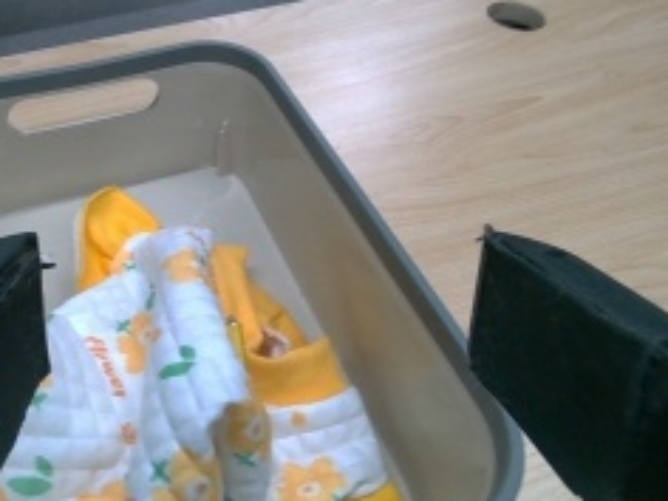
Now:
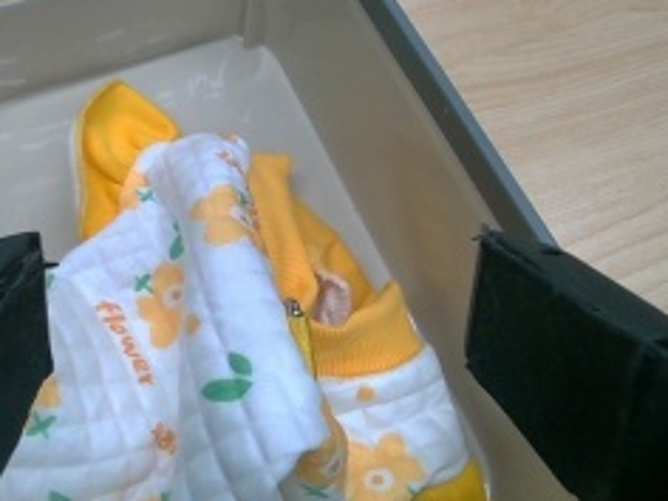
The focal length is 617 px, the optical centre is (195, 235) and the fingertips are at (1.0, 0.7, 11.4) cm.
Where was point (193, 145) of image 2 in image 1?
[169, 230]
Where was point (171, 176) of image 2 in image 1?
[150, 250]
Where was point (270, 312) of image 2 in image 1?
[213, 322]
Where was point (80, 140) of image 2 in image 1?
[83, 224]
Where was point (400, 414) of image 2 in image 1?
[329, 441]
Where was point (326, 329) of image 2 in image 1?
[264, 361]
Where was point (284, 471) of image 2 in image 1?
[214, 415]
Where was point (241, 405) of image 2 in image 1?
[185, 378]
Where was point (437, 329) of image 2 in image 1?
[364, 381]
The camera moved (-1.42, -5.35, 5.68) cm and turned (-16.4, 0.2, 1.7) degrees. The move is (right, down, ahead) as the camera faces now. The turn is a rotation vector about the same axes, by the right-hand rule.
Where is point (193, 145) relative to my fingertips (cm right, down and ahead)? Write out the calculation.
Match in image 1: (169, 230)
Lens distortion: small
Without the rotation = (169, 230) rotated by (16.4, -0.2, -1.7) degrees = (163, 49)
Disparity in y = 49 − 145 = -96 px
Pixels from centre = 49 − 235 = -186 px
Depth = (focal length × move down − pixels from centre × move ahead) ÷ disparity = (617 × (-5.35) − (-186) × 5.68) ÷ (-96) = (-3300.95 − (-1056.48)) ÷ (-96) = -2244.47 ÷ (-96) = 23.4 cm
Right of the camera = (x − centre x) × depth ÷ focal length = (193 − 195) × 23.4 ÷ 617 = -0.1 cm
Down from the camera = (y − centre y) × depth ÷ focal length = (145 − 235) × 23.4 ÷ 617 = -3.4 cm
Offset = (right, down, depth) − fingertips = (-0.1, -3.4, 23.4) − (1.0, 0.7, 11.4) = (-1.1, -4.1, 12.0) cm
Between the fingers? no
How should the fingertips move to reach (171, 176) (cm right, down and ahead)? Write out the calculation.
Match in image 1: (150, 250)
Lens distortion: small
Without the rotation = (150, 250) rotated by (16.4, -0.2, -1.7) degrees = (144, 71)
Disparity in y = 71 − 176 = -105 px
Pixels from centre = 71 − 235 = -164 px
Depth = (focal length × move down − pixels from centre × move ahead) ÷ disparity = (617 × (-5.35) − (-164) × 5.68) ÷ (-105) = (-3300.95 − (-931.52)) ÷ (-105) = -2369.43 ÷ (-105) = 22.6 cm
Right of the camera = (x − centre x) × depth ÷ focal length = (171 − 195) × 22.6 ÷ 617 = -0.9 cm
Down from the camera = (y − centre y) × depth ÷ focal length = (176 − 235) × 22.6 ÷ 617 = -2.2 cm
Offset = (right, down, depth) − fingertips = (-0.9, -2.2, 22.6) − (1.0, 0.7, 11.4) = (-1.9, -2.9, 11.2) cm
Between the fingers? no
